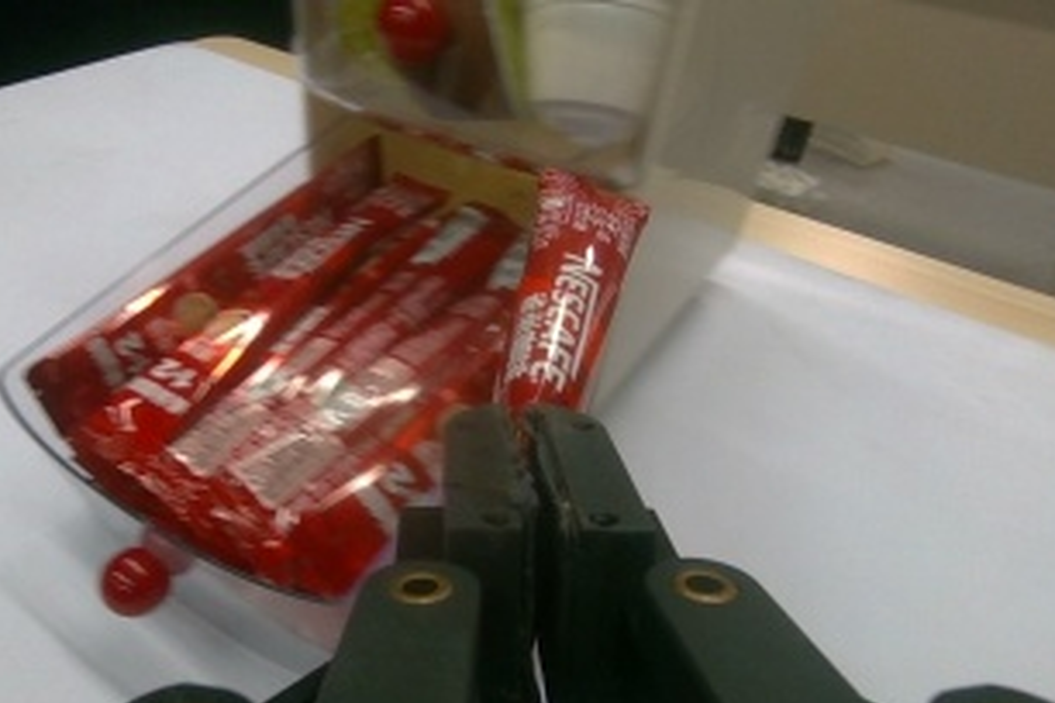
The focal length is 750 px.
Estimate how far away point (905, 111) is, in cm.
139.8
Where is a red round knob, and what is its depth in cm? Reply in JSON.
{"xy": [136, 577], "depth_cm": 18.2}
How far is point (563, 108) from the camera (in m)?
0.20
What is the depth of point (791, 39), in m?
0.27
